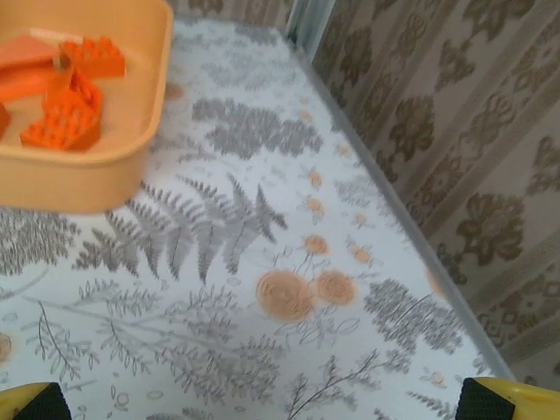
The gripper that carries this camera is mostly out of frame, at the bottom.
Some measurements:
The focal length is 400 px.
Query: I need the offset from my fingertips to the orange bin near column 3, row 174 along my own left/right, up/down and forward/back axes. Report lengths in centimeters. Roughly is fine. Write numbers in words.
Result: fourteen centimetres left / one centimetre up / fifteen centimetres forward
